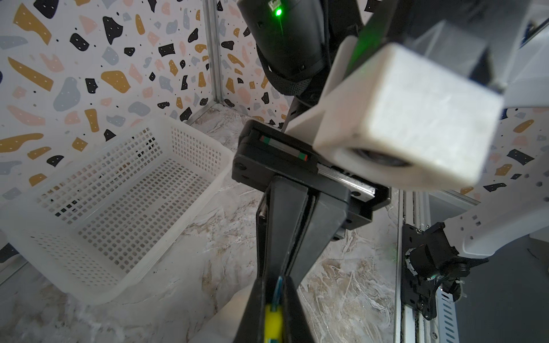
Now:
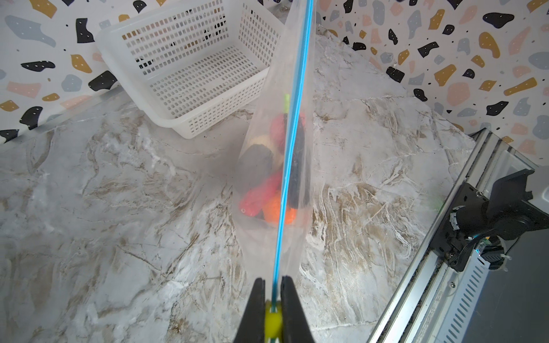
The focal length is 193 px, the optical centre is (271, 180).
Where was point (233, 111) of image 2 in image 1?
[183, 230]
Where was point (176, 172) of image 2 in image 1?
[126, 335]
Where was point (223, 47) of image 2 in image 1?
[158, 163]
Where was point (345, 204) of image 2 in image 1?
[318, 290]
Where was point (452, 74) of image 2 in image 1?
hidden
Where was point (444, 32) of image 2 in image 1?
hidden
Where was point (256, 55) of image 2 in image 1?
[194, 164]
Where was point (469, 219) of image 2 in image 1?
[420, 263]
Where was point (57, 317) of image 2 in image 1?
out of view
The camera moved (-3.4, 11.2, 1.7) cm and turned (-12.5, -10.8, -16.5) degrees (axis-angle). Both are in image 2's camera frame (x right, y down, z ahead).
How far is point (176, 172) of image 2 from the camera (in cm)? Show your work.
Same point in image 1: (126, 335)
Lens distortion: small, but non-square pixels can throw off triangulation
Depth by eye ≈ 40.0 cm
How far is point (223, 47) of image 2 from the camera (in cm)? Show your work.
Same point in image 1: (158, 163)
Lens distortion: small, but non-square pixels can throw off triangulation
Depth by eye ≈ 53.9 cm
